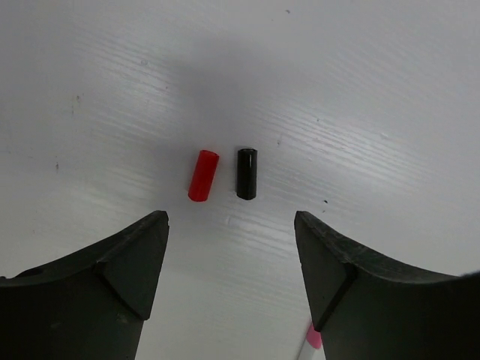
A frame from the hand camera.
object width the red cap at (x=207, y=161)	12 mm.
the red cap at (x=207, y=161) max extent	32 mm.
